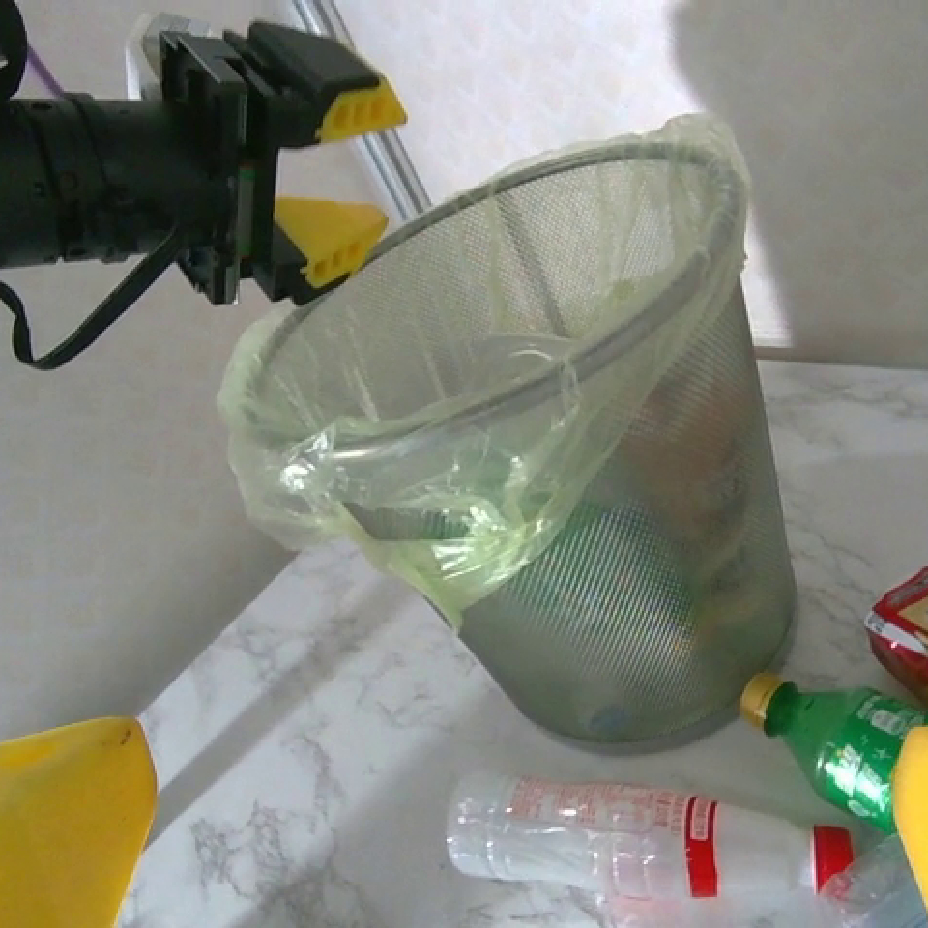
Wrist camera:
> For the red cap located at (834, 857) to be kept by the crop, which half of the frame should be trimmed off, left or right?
left
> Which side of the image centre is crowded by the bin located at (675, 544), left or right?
right
